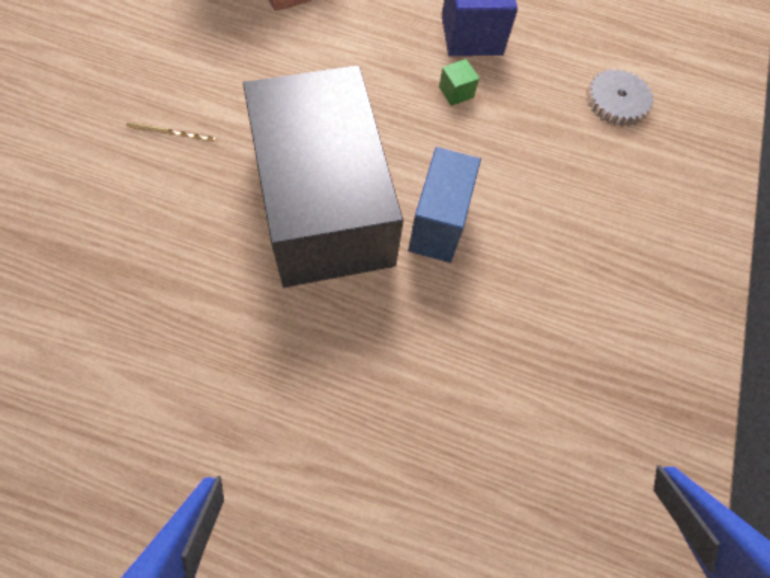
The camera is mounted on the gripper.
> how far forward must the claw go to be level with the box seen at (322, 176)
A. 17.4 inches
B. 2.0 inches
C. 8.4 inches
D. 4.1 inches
C
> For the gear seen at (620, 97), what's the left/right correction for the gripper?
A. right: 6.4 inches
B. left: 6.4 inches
A
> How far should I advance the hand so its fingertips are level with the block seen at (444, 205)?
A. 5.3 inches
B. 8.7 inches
B
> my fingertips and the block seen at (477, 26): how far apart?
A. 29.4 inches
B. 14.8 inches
B
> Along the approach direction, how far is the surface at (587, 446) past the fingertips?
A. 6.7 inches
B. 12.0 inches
A
